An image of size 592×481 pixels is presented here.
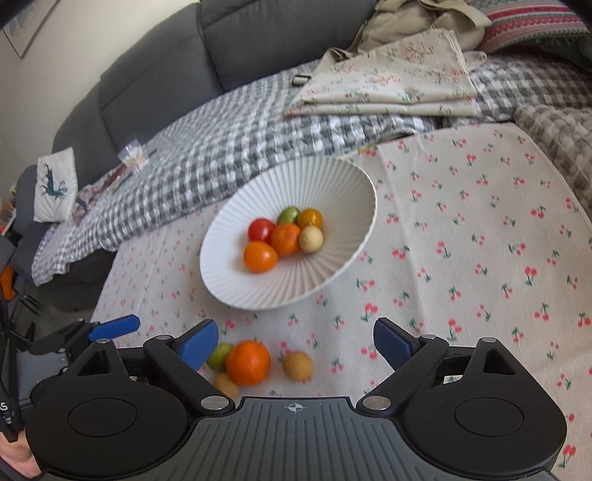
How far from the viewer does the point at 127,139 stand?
932 mm

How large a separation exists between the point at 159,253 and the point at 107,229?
0.25 meters

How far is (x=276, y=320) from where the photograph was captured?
0.28 m

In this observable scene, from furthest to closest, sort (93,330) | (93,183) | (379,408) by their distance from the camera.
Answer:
(93,183)
(93,330)
(379,408)

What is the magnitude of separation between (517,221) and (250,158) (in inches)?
15.25

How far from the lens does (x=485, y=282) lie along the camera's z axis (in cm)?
19.9

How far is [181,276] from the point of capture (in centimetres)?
38.9

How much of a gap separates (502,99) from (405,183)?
0.23 meters

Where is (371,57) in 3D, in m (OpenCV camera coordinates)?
(0.146, -0.390, 0.427)

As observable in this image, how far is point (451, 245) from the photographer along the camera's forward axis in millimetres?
235

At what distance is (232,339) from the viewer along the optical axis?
0.935 ft

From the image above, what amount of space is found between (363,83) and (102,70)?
1.35 metres

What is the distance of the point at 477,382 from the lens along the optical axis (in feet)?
0.19

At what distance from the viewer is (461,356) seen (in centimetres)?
7.5

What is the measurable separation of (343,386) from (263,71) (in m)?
0.85

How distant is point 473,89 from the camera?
275 millimetres

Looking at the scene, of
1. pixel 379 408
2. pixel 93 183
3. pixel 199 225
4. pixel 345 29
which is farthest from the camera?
pixel 93 183

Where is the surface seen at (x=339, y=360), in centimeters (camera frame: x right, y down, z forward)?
(3.6, 8.9, 22.2)

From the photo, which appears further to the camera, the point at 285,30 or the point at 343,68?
the point at 285,30

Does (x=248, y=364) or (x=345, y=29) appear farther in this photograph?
(x=345, y=29)

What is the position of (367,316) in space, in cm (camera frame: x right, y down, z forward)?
(6.3, 5.4, 23.7)

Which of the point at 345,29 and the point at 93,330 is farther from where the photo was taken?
the point at 345,29

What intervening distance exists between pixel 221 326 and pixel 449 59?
0.53 meters
